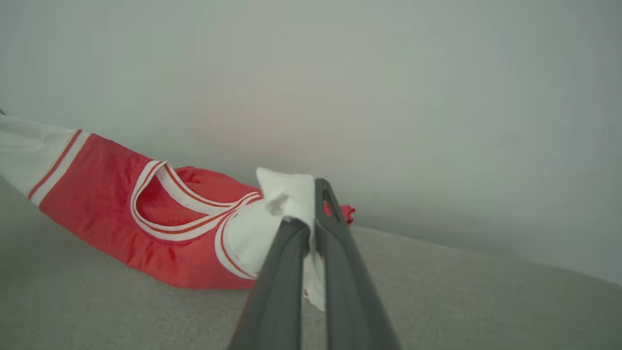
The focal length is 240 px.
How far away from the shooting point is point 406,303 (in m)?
0.222

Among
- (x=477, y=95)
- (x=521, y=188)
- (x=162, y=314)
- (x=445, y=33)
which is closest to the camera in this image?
(x=162, y=314)

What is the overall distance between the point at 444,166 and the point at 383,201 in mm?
129

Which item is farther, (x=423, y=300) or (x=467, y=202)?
(x=467, y=202)

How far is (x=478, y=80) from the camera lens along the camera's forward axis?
28.3 cm

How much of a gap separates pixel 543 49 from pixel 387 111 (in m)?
0.179

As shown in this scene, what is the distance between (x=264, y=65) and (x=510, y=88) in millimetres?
315

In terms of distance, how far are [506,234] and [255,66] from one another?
1.766 ft

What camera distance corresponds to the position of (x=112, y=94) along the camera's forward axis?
1.382ft

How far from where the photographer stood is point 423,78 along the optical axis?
29.5cm

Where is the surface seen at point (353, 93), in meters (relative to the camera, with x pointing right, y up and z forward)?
(0.060, 0.109, 0.327)

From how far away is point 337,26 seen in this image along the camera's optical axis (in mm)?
276

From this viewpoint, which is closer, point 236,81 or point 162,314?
point 162,314

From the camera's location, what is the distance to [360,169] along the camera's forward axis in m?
0.418

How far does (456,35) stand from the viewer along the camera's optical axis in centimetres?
25.7

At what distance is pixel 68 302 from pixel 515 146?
0.561 metres

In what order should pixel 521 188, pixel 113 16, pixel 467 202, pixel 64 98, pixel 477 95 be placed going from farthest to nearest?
pixel 64 98 > pixel 467 202 > pixel 521 188 > pixel 113 16 > pixel 477 95

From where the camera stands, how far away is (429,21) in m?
0.254

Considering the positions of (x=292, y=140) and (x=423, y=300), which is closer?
(x=423, y=300)

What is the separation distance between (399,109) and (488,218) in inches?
11.46

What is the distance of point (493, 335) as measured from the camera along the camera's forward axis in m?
0.202

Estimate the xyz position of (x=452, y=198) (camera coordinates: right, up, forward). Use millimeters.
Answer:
(255, -47, 419)

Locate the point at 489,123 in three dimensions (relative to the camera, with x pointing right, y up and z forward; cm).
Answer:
(24.4, 6.5, 31.5)
